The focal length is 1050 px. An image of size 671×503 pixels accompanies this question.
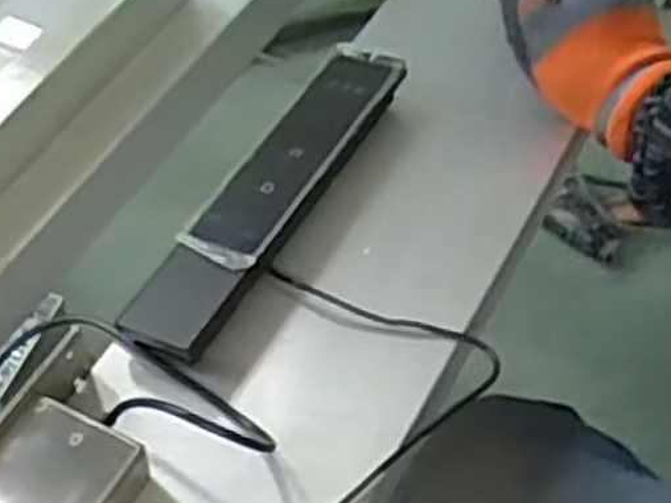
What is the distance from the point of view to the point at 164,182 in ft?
5.072

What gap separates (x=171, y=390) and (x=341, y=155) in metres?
0.167

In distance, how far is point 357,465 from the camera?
48.2cm

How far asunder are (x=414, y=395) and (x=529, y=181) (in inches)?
6.94

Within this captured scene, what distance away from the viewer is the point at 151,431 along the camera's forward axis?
469 millimetres

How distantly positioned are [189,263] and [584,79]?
24.0cm

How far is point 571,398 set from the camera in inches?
46.28

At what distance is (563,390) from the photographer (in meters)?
1.172

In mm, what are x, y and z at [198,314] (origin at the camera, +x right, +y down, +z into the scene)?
(-68, 32, 514)

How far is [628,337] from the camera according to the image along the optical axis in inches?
49.02

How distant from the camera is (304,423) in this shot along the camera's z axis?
1.603 ft

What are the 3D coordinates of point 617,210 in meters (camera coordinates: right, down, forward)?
(0.353, -0.049, 1.367)

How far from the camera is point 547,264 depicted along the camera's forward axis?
1288 mm

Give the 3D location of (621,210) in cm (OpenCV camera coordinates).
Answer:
(35.7, -4.9, 136.3)

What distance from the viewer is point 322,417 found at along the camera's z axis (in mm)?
494
